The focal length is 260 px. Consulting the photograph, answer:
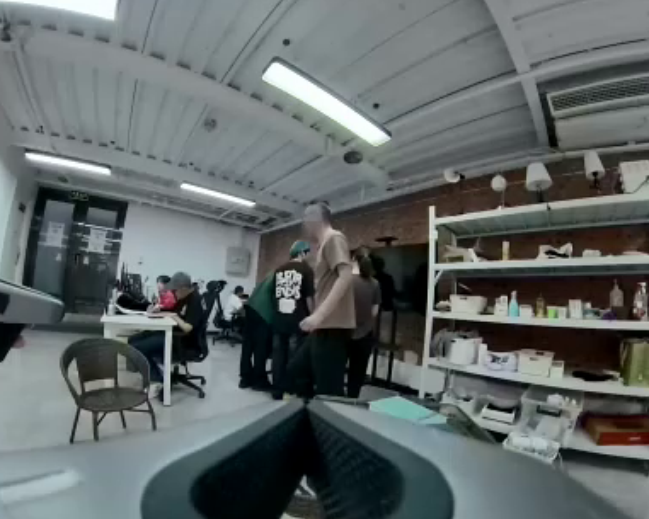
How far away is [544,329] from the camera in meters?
1.864

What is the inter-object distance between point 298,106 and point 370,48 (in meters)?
0.912

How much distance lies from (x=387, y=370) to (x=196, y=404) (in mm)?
2164

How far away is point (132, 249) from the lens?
4.368 meters

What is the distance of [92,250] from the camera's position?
12.960 feet

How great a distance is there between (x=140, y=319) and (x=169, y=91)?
2.146m

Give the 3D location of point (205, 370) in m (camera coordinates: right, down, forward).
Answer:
(-1.488, 1.379, 2.852)

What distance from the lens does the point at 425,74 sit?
1776 millimetres

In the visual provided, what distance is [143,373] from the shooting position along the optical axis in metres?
1.298

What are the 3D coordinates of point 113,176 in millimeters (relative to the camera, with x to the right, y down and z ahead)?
(-3444, -1436, 3406)

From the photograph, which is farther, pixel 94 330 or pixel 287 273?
pixel 94 330

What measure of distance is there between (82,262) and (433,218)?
19.241ft

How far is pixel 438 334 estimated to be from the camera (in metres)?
2.028

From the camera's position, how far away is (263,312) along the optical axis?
244.5 cm

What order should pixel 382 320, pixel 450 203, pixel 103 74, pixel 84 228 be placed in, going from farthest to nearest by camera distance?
pixel 84 228 > pixel 382 320 > pixel 450 203 > pixel 103 74

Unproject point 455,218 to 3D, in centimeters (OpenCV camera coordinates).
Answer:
(114.8, -36.6, 213.7)

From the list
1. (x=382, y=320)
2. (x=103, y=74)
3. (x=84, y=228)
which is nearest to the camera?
(x=103, y=74)

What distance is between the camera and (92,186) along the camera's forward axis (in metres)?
3.594

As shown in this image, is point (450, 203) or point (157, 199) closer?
point (450, 203)

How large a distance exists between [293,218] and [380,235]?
7.192ft

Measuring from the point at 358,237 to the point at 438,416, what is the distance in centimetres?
312.9

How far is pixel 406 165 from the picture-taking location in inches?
128.52

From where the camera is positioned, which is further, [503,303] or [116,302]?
[116,302]
